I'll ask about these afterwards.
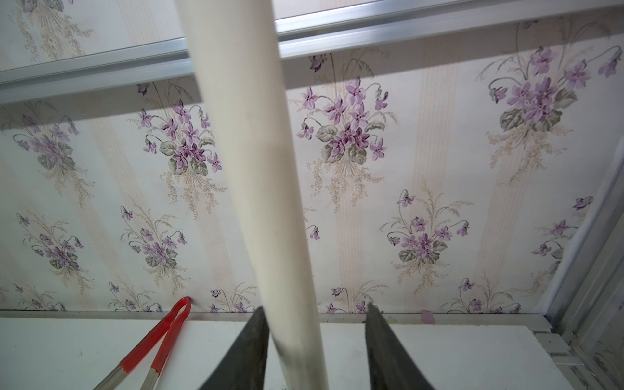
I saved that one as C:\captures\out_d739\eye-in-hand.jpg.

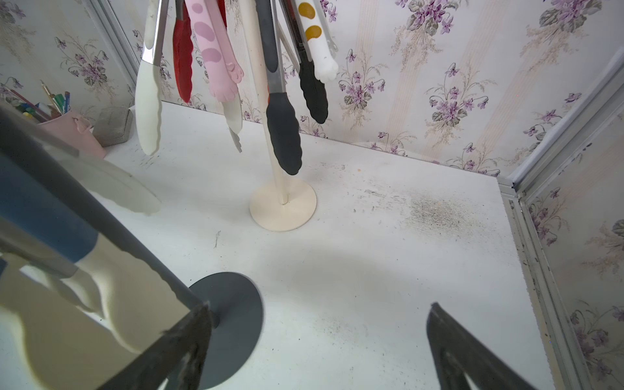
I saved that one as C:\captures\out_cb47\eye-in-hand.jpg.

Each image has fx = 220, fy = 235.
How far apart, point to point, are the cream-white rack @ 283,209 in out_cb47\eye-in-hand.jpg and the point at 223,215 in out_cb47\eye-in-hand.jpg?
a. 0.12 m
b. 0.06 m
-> a
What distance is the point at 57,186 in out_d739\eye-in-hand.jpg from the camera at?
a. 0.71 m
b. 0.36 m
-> b
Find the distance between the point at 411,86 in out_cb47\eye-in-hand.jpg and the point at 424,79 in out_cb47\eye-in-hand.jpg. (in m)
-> 0.03 m
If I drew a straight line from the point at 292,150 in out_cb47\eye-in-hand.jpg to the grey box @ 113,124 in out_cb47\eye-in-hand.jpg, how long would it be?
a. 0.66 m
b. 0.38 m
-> a
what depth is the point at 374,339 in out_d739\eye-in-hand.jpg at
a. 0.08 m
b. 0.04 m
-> a
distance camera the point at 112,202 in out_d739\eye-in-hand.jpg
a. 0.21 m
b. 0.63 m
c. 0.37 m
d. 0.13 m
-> c
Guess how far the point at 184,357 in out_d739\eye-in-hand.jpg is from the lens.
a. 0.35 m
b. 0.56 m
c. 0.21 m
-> a
